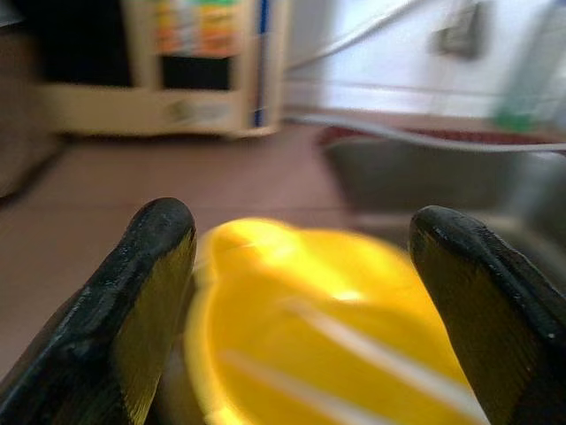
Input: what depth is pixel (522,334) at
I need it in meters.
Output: 0.062 m
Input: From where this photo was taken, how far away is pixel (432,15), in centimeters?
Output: 49.5 cm
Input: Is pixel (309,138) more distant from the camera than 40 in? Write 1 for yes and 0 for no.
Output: 0
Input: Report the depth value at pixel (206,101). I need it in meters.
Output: 0.342 m
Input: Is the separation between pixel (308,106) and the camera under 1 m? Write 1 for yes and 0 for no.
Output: 1
